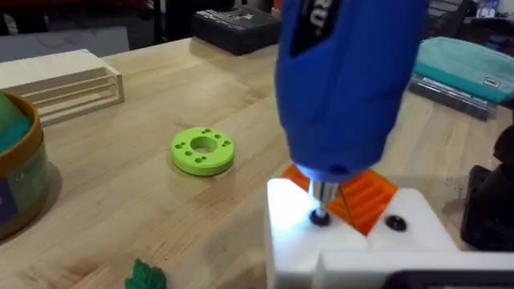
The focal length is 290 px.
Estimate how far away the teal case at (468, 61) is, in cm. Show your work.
Actual span ≈ 11.1 cm
Edges: (459, 88), (475, 44)
Span in the image = √((475 - 459)² + (88 - 44)²) = 47 px
Depth = focal length · actual span / span in the image = 290 · 11.1 / 47 = 68.5 cm
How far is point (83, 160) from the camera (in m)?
0.376
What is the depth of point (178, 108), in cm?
50.4
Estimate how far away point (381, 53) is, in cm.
9.8
